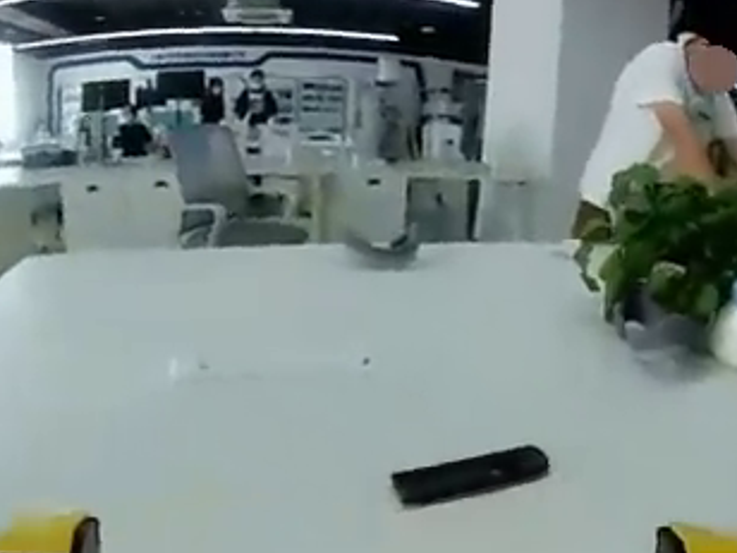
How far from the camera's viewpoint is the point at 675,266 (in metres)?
0.651

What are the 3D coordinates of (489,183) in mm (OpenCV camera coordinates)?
(644, -496, 2613)

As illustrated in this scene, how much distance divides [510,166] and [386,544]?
2.585m

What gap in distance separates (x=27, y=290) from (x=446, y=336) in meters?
0.752

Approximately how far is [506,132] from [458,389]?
8.015ft

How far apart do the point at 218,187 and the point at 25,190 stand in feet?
4.467

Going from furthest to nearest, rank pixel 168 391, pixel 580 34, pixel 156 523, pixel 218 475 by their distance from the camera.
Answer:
1. pixel 580 34
2. pixel 168 391
3. pixel 218 475
4. pixel 156 523

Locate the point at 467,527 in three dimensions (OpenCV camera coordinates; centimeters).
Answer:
(7.9, 20.4, 36.8)

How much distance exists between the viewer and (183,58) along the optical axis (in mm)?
4656

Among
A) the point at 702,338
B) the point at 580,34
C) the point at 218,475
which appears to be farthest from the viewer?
the point at 580,34

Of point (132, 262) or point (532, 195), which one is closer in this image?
point (132, 262)

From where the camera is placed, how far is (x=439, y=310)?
30.99 inches

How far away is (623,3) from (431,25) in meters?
3.139

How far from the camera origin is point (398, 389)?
568mm

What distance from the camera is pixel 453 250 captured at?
1103 millimetres

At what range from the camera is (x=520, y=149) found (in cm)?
259.8

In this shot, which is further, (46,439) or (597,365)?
(597,365)

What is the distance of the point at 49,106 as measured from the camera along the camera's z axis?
447.3 centimetres

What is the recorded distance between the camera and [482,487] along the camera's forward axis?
40.5 centimetres

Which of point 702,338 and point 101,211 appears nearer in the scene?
point 702,338

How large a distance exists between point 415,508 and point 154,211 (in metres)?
2.620

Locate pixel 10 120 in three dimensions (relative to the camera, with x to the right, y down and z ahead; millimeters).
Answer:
(-3785, -1607, 4167)

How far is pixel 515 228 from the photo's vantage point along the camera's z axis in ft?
8.562
